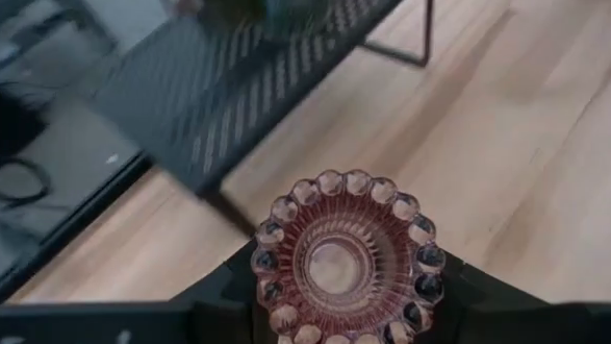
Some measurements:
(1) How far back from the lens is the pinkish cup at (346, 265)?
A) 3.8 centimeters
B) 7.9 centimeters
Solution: B
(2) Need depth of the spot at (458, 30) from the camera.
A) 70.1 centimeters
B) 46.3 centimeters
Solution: B
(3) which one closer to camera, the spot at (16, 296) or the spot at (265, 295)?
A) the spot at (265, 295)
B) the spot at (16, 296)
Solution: A
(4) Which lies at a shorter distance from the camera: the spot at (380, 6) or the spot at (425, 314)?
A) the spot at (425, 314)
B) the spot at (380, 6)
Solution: A
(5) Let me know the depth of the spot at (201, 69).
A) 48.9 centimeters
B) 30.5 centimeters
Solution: B
